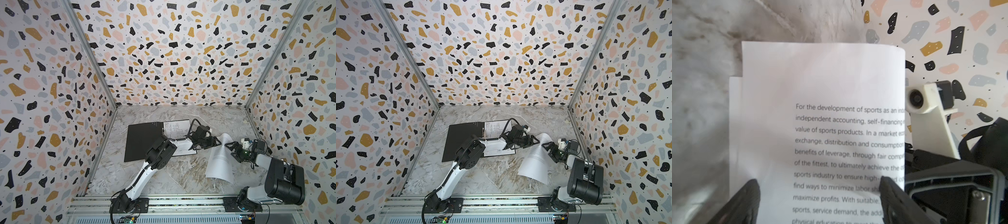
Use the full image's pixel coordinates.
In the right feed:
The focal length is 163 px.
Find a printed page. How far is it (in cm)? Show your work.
Location: (817, 94)
Edge pixels: (729, 137), (904, 138)
Size in the image = √((904 − 729)² + (138 − 137)²) = 175 px
Actual size ≈ 9.9 cm
Distance = focal length × actual size ÷ size in the image = 163 × 9.9 ÷ 175 = 9.2 cm
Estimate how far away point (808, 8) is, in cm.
17.0
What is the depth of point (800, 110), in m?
0.091
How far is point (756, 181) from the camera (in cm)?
9.1
